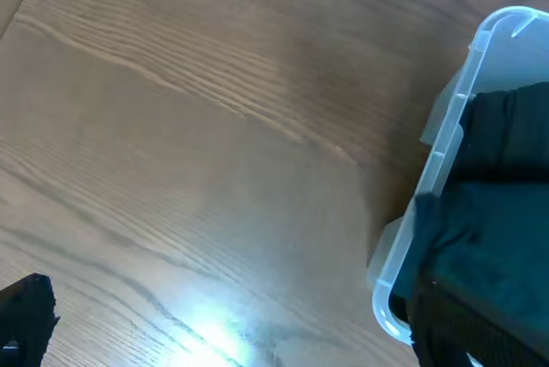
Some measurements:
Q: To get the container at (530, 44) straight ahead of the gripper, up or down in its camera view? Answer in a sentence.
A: In the wrist camera image, pointing straight at the container at (530, 44) requires the gripper to move up.
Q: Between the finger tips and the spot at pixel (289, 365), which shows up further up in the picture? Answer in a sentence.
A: In the picture, the finger tips appear further up.
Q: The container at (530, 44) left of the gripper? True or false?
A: false
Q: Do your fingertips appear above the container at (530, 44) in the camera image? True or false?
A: False.
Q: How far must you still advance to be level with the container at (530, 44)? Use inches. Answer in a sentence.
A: Only counting the approach direction, the container at (530, 44) is forward of the fingertip plane by 10.3 in.
